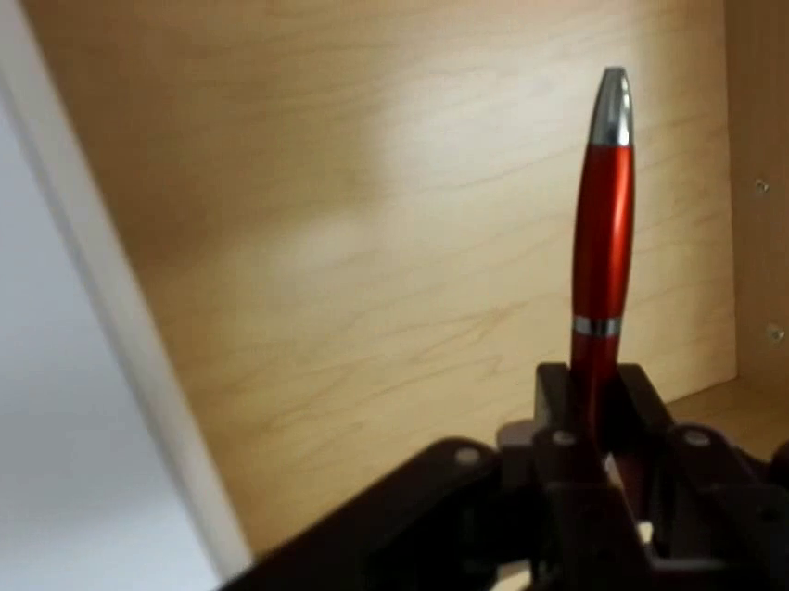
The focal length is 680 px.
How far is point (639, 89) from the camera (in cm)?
33.6
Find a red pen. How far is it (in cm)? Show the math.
Location: (604, 188)
Edge pixels: (574, 249), (630, 254)
Apparent size = √((630 - 574)² + (254 - 249)²) = 56 px
True size ≈ 1.3 cm
Depth = focal length · true size / apparent size = 680 · 1.3 / 56 = 15.8 cm
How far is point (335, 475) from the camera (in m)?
0.362
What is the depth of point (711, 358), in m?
0.407
